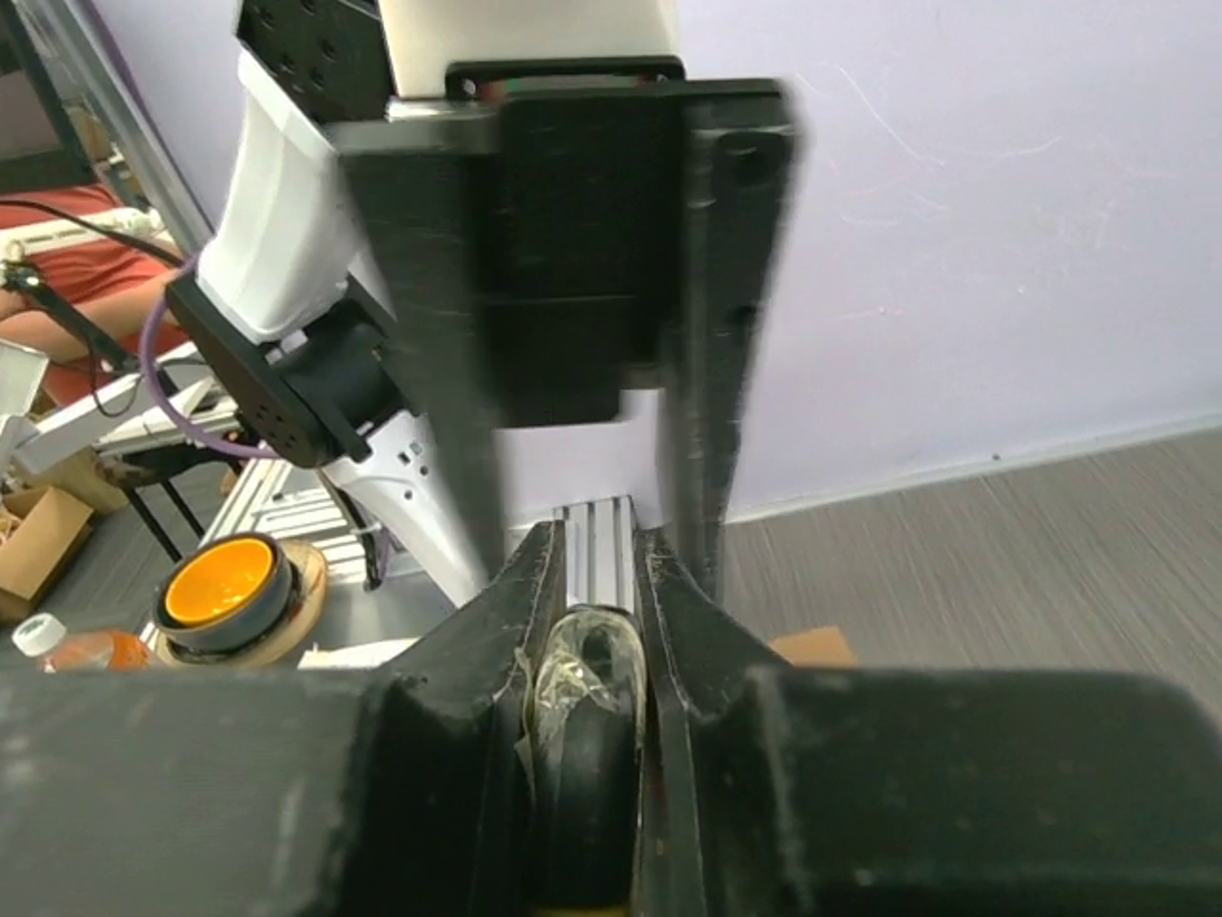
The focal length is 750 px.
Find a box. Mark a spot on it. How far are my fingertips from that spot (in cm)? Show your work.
Where the fingertips would meet: pixel (599, 548), depth ≈ 14.9 cm
Box: pixel (52, 530), depth ≈ 261.8 cm
Forward = object depth - fingertip depth = 261.8 - 14.9 = 246.9 cm
Right of the fingertips ≈ -198.4 cm
Down from the fingertips ≈ 23.8 cm
Straight-line distance = sqrt(forward^2 + right^2 + down^2) = sqrt(246.9^2 + (-198.4)^2 + 23.8^2) = 317.6 cm
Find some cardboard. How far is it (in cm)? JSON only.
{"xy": [821, 644], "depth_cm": 33.8}
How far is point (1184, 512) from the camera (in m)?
0.666
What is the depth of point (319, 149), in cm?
29.3
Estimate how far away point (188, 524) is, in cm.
206.3
